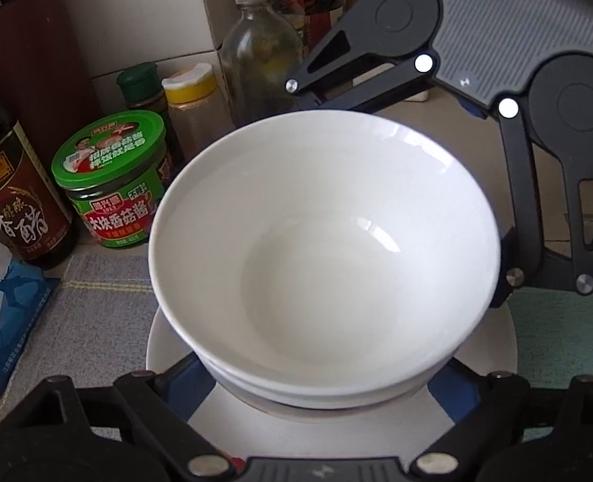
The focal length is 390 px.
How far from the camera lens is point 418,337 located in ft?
0.411

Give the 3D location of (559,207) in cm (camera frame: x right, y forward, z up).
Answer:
(21.5, 26.8, 3.0)

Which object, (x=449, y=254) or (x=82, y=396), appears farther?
(x=449, y=254)

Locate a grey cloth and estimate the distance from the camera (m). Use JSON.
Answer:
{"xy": [82, 305], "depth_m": 0.273}

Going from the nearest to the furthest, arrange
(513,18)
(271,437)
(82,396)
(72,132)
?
(82,396) < (513,18) < (271,437) < (72,132)

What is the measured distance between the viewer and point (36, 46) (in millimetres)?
259

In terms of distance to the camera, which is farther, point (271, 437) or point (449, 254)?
point (271, 437)

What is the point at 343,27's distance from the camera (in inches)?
6.33

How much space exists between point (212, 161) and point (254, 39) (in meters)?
0.186

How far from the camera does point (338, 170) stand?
0.153m

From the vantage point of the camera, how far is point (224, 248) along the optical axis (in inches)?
5.77

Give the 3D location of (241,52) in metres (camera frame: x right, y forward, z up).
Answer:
(-0.045, 0.280, 0.148)

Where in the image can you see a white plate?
(495, 347)

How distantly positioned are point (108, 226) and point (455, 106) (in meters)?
0.374

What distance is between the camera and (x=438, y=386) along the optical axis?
11.6cm

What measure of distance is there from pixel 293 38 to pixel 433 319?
0.838 feet

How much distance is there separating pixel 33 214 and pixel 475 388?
334mm

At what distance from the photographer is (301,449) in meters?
0.173

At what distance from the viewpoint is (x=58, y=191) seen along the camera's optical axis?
305 mm

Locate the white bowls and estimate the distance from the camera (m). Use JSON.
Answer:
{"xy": [325, 248], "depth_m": 0.161}
